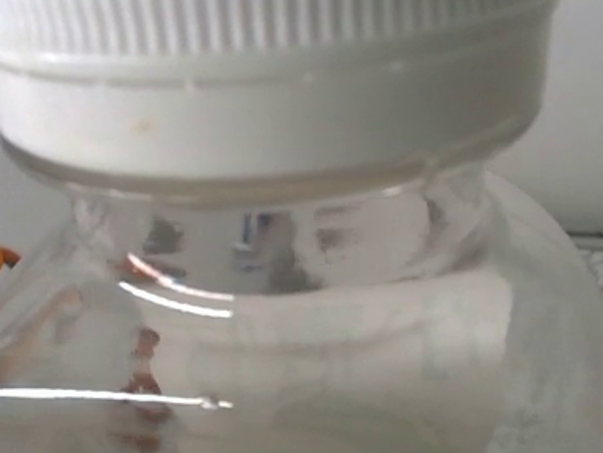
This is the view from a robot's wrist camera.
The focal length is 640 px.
the spot at [18, 240] range from camera:
68cm
the spot at [26, 243] range from camera:
69cm
the spot at [542, 165] depth:
67cm
the spot at [26, 243] / the spot at [8, 204] distance:
5cm
